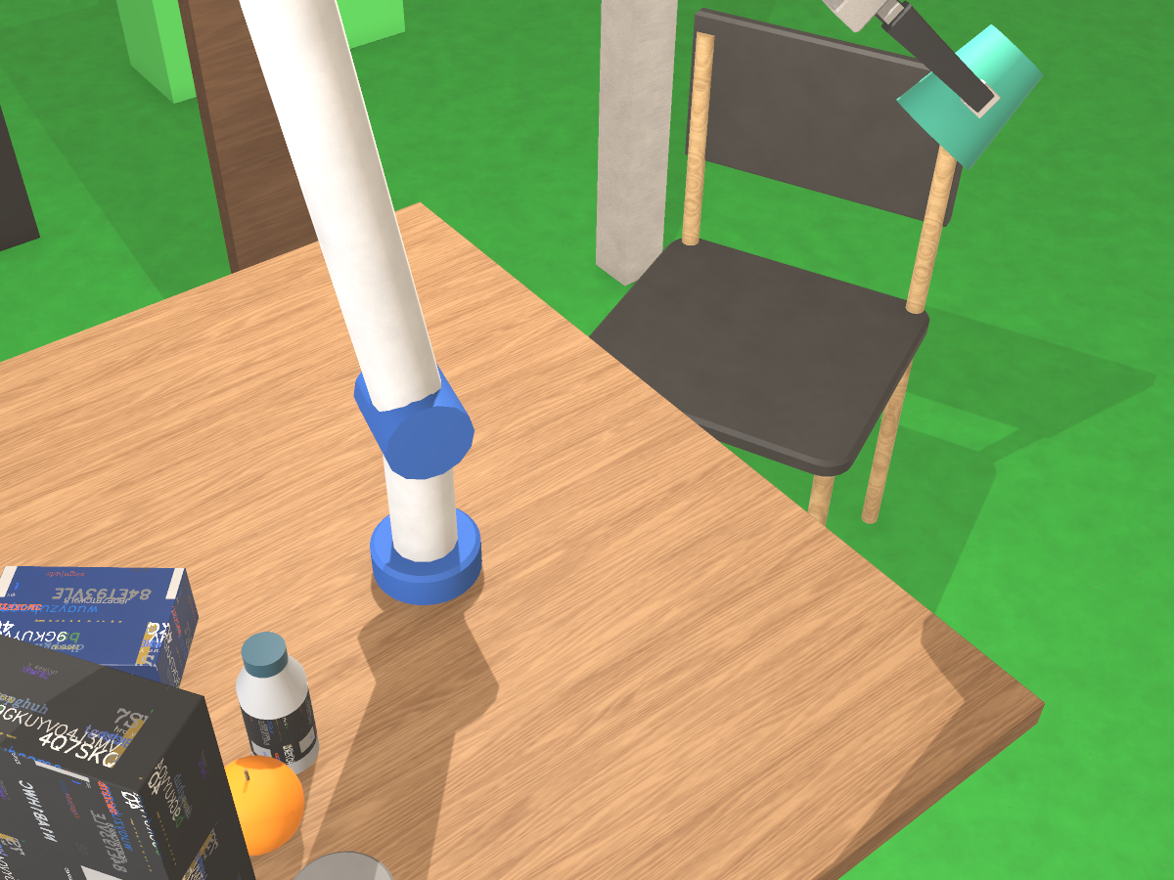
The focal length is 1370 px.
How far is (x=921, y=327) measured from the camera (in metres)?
2.070

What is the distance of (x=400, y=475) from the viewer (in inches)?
39.97

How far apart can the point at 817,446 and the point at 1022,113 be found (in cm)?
200.6

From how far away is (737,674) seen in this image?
3.508 feet

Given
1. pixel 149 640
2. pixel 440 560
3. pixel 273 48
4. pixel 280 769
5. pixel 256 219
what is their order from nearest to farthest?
pixel 273 48 → pixel 280 769 → pixel 149 640 → pixel 440 560 → pixel 256 219

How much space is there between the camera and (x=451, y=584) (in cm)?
110.5

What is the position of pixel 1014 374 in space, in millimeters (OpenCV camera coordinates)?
(849, -131, 2718)

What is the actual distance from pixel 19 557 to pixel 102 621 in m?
0.175

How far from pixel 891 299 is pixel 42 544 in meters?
1.374

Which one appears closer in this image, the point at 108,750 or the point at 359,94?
the point at 108,750

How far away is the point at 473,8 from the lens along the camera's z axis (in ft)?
12.842

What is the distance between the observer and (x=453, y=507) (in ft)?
3.590

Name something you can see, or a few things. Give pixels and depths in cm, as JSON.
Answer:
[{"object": "box", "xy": [104, 615], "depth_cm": 102.7}]

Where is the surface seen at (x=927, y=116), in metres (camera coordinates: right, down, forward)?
(0.262, -0.249, 1.052)

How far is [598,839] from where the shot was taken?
0.960m

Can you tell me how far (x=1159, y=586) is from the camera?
2304 mm

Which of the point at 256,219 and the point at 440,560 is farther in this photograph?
the point at 256,219

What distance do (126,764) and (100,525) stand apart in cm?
56.5
